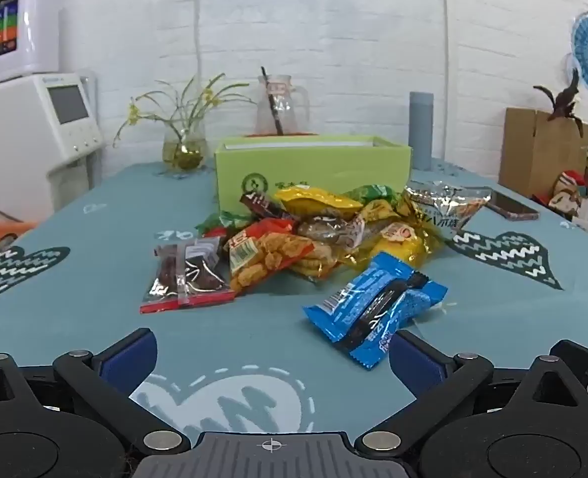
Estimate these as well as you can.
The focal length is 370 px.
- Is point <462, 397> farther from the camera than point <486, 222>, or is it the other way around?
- That's point <486, 222>.
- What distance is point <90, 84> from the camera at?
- Depth: 83.5cm.
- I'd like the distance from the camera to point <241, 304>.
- The camera is 31.3cm from point <241, 304>.
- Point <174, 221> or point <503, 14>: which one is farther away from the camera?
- Farther: point <503, 14>
